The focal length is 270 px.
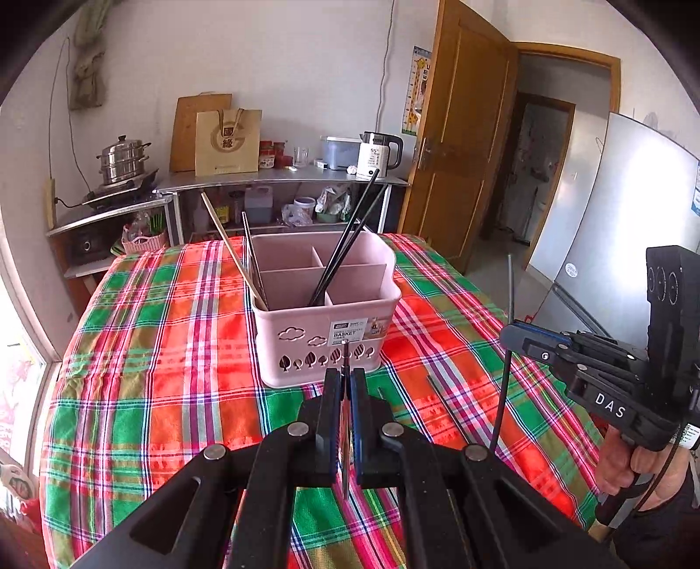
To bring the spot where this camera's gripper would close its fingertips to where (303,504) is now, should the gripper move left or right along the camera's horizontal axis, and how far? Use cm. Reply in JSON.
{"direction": "left", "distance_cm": 3.8}

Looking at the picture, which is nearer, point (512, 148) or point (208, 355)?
point (208, 355)

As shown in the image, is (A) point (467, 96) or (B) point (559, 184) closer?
(A) point (467, 96)

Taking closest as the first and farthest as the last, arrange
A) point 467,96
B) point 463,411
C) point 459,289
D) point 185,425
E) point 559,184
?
point 185,425 < point 463,411 < point 459,289 < point 467,96 < point 559,184

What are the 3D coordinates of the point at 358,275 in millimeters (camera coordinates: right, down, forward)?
(12, -33, 288)

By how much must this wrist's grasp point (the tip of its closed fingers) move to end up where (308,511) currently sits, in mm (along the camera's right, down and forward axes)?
(-34, 146, 55)

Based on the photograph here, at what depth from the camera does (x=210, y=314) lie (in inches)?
14.11

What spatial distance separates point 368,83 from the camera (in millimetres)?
1215

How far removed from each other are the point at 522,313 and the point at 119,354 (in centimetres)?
233.8

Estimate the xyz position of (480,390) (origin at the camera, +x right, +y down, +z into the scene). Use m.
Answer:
(0.179, 0.112, 0.316)

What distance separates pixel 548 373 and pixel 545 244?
267.8cm

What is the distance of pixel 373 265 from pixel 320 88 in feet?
4.911

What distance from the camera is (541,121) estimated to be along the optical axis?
79.96 inches

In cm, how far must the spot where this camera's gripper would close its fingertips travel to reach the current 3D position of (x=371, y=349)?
17.9

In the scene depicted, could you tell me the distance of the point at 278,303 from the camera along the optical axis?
0.270 metres

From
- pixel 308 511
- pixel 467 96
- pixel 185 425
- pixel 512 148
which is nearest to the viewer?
pixel 308 511

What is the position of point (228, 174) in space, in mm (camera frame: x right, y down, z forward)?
(-561, -622, 1075)

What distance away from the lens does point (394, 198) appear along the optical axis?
134.4 cm

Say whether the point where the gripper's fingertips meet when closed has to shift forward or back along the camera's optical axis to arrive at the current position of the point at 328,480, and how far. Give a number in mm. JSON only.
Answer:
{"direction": "back", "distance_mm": 64}

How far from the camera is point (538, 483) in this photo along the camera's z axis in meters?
0.204

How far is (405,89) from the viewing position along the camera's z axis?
4.255ft

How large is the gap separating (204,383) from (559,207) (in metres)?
3.033

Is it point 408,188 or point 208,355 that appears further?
point 408,188

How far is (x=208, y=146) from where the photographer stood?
3.111ft

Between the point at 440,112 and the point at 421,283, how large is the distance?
1159 mm

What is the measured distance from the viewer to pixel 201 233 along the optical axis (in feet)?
4.278

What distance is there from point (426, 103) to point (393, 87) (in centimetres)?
46.5
